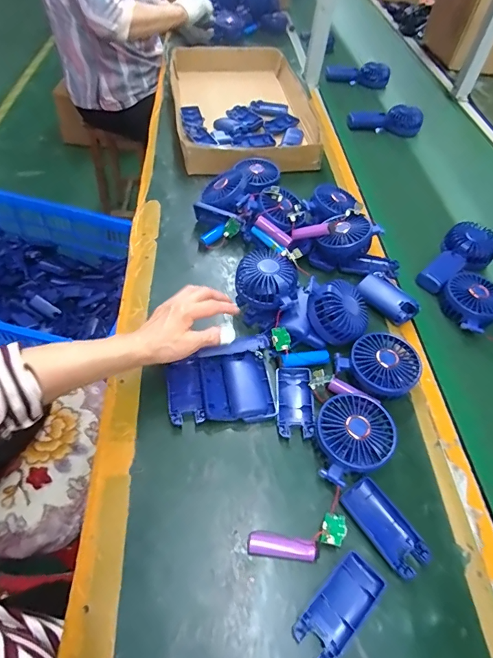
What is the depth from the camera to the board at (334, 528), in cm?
39.8
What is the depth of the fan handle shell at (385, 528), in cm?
41.5
